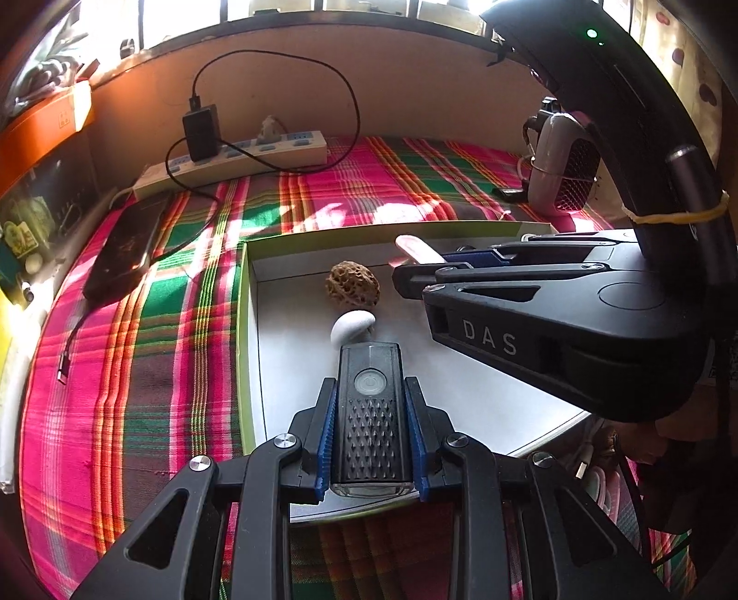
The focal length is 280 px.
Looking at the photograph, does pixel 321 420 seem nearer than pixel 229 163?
Yes

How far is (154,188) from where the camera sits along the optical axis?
0.247 meters

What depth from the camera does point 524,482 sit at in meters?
0.060

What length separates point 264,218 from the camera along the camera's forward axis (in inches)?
8.95

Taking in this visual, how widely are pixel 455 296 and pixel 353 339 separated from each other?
0.072 meters

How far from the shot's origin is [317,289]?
7.02 inches

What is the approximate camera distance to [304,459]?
7.2 centimetres

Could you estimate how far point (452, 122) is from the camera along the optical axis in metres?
0.398

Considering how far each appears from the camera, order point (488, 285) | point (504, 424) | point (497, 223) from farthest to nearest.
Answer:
point (497, 223) → point (504, 424) → point (488, 285)

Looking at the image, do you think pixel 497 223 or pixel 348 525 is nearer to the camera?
pixel 348 525

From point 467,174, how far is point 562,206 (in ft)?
0.442

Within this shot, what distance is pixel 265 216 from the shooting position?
0.748ft

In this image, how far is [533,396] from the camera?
0.144 meters

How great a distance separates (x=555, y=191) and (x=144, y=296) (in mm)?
408

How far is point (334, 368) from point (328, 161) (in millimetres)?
278

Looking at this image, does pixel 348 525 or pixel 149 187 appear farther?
pixel 149 187

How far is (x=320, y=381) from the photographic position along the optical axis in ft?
0.466

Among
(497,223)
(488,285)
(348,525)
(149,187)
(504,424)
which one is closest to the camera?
(488,285)

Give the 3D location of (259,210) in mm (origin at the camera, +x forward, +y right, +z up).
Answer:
(235, -100, 95)

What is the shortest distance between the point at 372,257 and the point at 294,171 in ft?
0.580

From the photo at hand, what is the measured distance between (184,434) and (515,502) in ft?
0.492

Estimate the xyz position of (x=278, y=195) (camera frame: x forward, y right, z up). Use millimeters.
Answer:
(253, -89, 116)

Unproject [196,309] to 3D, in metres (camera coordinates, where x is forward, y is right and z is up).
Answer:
(0.164, -0.114, 0.003)
